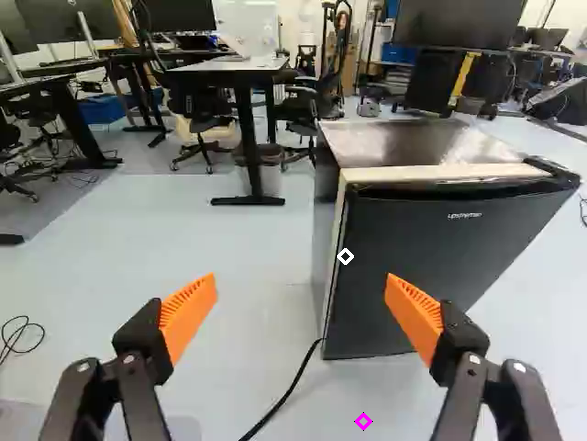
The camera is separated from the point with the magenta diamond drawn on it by 0.74 meters.
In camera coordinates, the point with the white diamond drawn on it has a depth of 0.48 meters.
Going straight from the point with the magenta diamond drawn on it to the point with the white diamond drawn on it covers 0.66 meters.
